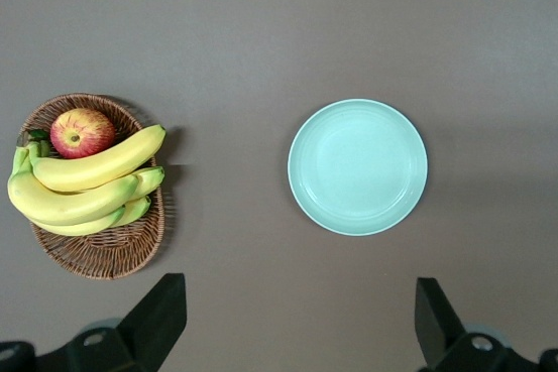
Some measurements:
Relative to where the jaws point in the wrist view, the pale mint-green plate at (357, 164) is 0.006 m up.
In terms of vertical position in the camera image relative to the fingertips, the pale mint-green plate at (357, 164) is further up.
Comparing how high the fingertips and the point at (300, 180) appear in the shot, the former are lower.
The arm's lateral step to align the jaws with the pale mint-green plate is 0.056 m right.
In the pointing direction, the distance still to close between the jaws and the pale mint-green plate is 0.417 m.
